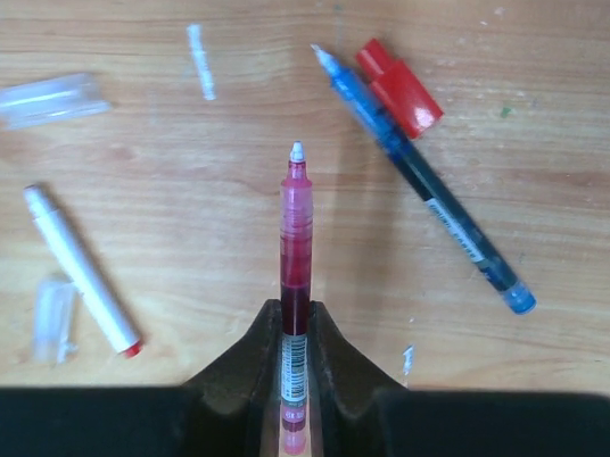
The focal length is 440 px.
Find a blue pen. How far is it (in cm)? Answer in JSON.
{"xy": [354, 92], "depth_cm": 14.7}
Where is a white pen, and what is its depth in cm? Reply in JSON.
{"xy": [64, 242], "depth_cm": 18.4}
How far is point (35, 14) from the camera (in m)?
0.161
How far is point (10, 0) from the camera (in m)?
0.161
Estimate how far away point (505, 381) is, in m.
0.185
